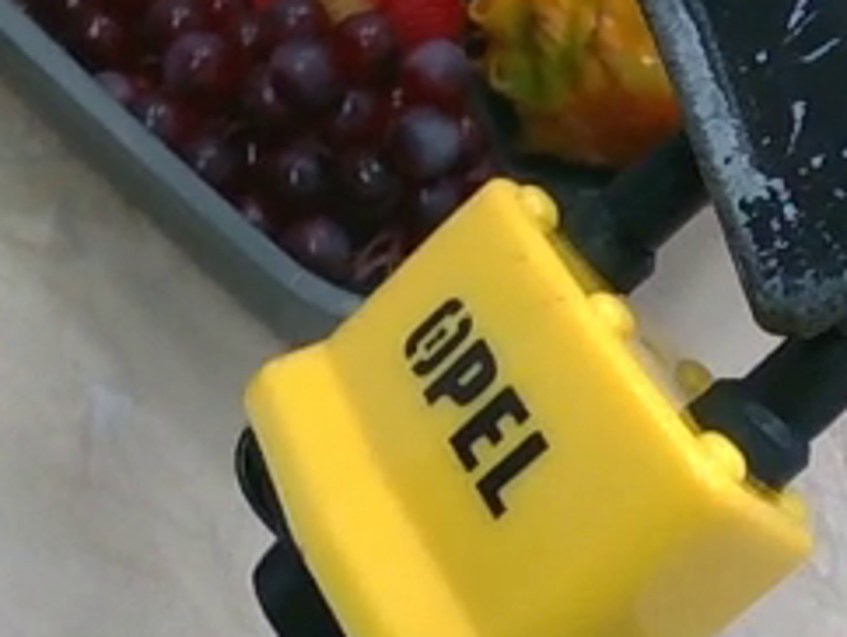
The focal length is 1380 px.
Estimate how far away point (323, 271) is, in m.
0.409
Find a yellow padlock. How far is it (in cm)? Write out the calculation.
Pixel: (523, 526)
Edges: (347, 636), (658, 376)
Size in the image = √((658 − 347)² + (636 − 376)²) = 405 px
Physical size ≈ 3.5 cm
Distance = focal length × physical size ÷ size in the image = 1380 × 3.5 ÷ 405 = 11.9 cm
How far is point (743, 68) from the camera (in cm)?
11.2
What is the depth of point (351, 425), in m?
0.129
